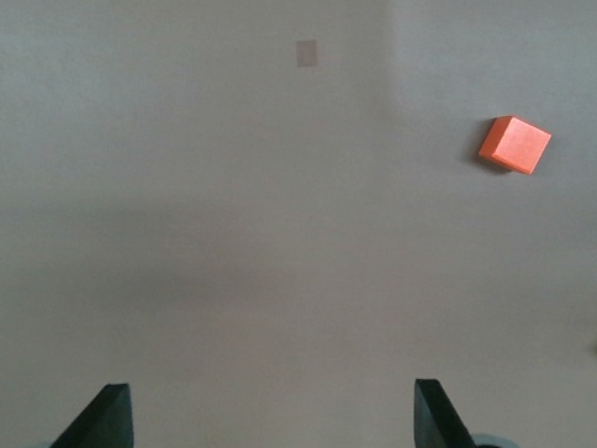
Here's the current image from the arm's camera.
required jaw opening for the orange cube	60 mm
the orange cube camera range	521 mm
